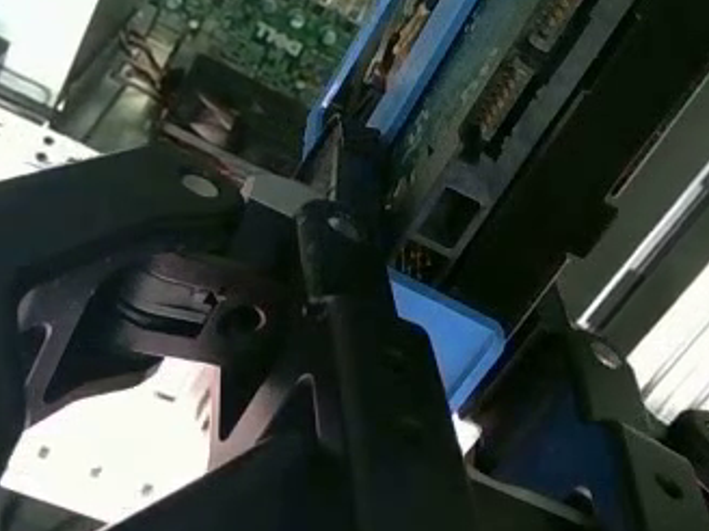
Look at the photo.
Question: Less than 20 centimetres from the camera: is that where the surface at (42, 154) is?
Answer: Nope.

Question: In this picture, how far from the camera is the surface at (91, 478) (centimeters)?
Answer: 64.9

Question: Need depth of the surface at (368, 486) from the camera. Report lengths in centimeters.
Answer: 7.3

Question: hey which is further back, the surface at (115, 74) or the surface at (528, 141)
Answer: surface at (115, 74)

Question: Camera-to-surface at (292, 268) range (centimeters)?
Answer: 11.4

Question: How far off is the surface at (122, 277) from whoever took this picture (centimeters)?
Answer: 10.1

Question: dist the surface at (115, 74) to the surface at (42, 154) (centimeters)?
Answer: 7.9

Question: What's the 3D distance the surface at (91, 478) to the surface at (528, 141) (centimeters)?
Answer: 60.1

